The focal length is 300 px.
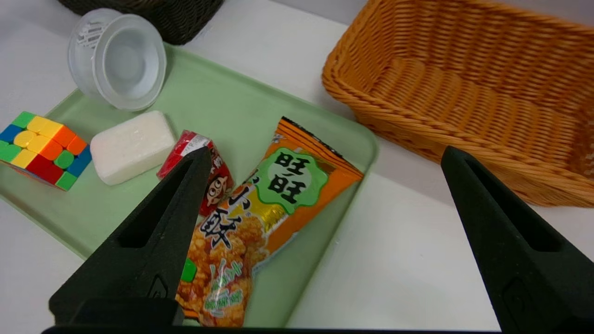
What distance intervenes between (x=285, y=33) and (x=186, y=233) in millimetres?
414

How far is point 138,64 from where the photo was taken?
1.202 ft

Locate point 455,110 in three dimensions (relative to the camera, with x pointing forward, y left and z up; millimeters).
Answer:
(355, -186, 69)

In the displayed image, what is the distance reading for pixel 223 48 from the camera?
43.4 cm

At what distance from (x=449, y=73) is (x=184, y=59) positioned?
1.169 ft

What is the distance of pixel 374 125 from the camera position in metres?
0.332

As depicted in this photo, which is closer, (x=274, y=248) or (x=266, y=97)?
(x=274, y=248)

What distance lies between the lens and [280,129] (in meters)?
0.311

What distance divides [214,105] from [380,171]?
21.9 cm

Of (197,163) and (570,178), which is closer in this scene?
(197,163)

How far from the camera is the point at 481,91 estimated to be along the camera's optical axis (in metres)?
0.368

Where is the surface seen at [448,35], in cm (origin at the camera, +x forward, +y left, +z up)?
(35.7, -17.8, 16.0)

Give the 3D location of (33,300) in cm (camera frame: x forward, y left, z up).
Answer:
(28.2, 25.1, -12.4)

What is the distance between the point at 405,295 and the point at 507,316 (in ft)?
0.714

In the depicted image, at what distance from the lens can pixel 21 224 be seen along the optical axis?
1.042ft

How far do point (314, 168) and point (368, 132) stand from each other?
9.5cm

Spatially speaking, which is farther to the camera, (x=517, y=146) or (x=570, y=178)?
(x=517, y=146)

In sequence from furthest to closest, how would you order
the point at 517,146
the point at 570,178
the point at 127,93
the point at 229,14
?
the point at 229,14, the point at 127,93, the point at 517,146, the point at 570,178

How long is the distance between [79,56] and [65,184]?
0.137 m

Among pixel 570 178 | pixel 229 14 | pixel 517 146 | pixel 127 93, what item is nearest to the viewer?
pixel 570 178

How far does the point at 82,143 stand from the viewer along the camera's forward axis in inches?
13.03

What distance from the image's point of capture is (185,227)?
0.093 m

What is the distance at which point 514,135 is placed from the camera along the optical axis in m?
0.336
